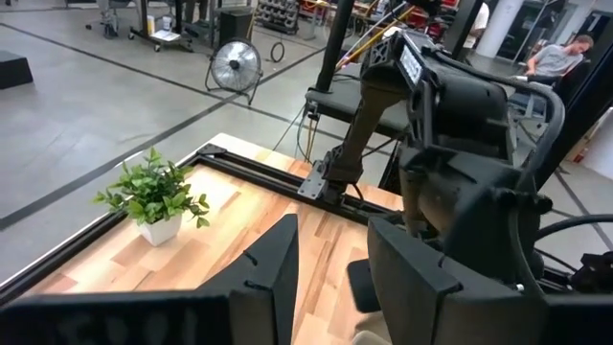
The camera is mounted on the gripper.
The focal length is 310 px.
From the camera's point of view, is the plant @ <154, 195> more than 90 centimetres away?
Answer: No
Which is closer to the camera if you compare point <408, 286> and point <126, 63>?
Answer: point <408, 286>
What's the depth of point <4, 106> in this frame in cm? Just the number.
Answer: 233.1
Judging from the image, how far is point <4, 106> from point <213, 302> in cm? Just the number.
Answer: 329.3
